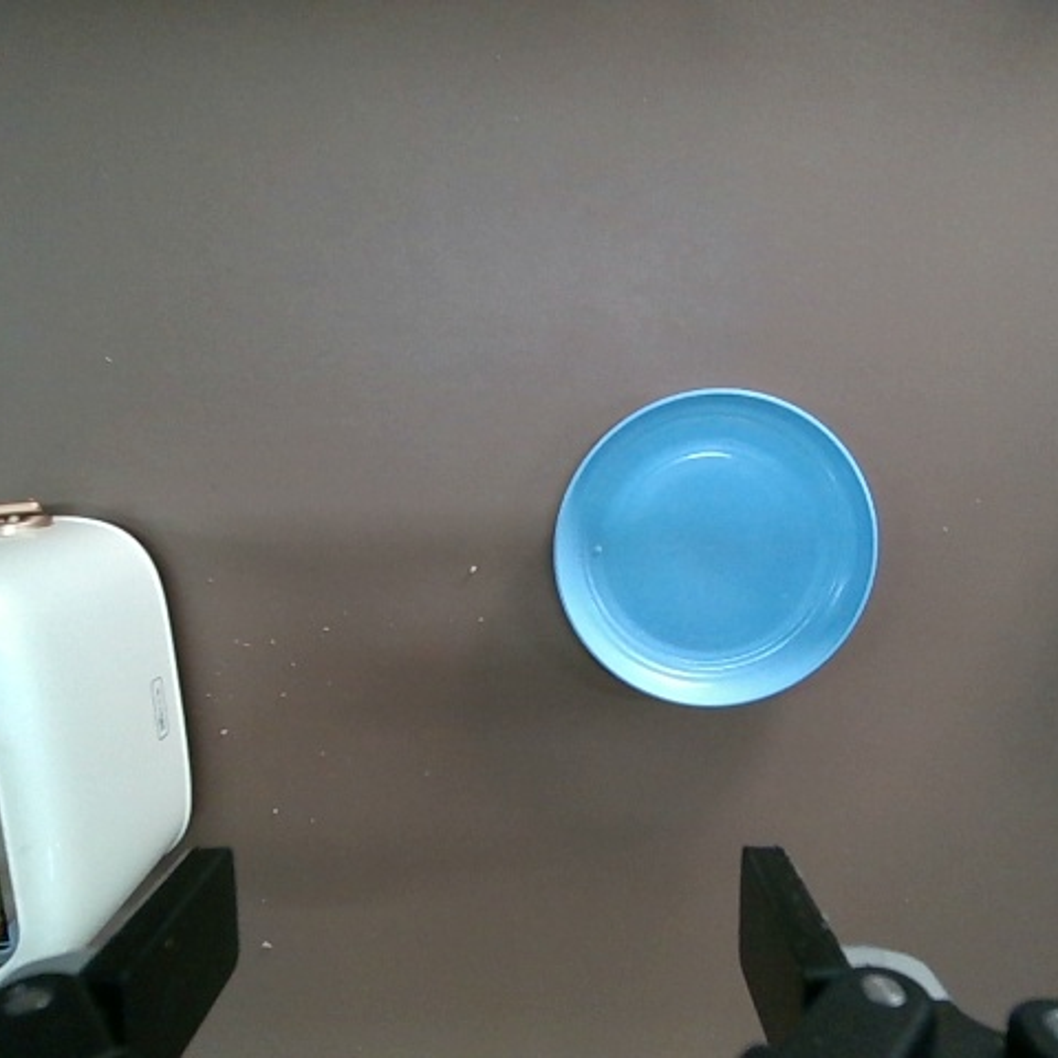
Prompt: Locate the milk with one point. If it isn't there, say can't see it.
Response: can't see it

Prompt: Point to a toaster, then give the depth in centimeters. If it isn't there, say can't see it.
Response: <54, 708>, 40.7 centimeters

